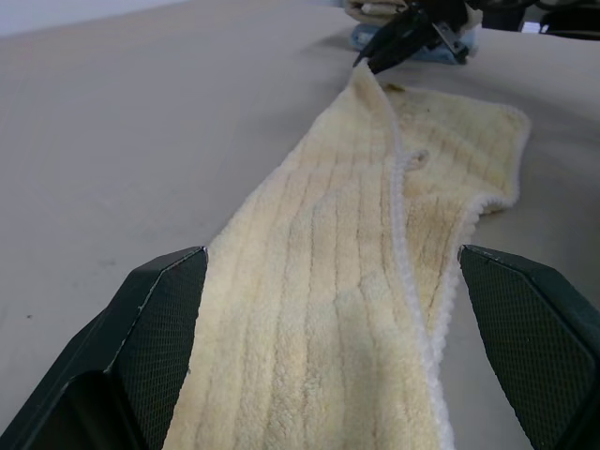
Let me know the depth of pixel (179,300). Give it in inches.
3.2 inches
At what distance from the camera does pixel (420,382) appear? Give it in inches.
5.5 inches
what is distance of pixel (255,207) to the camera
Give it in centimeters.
21.8 centimeters
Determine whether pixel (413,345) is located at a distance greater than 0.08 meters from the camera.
yes
